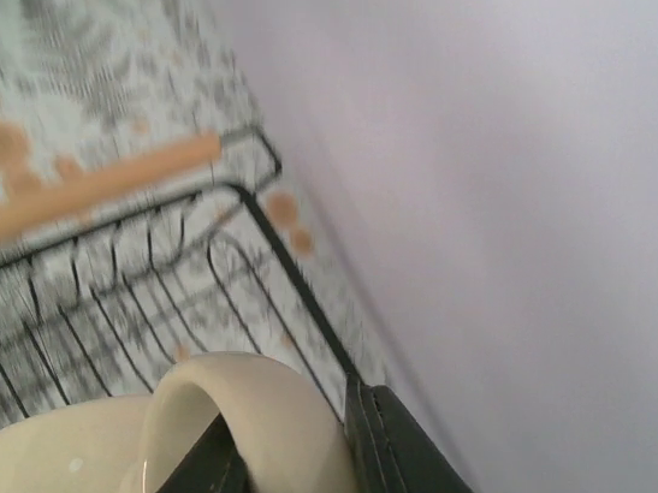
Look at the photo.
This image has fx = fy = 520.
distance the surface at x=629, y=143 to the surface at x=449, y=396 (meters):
0.286
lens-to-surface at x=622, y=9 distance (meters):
0.296
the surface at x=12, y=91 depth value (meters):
0.426
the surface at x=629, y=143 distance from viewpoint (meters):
0.316
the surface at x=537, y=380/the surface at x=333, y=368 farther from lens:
surface at x=333, y=368
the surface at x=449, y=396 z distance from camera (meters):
0.505
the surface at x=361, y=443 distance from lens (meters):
0.076
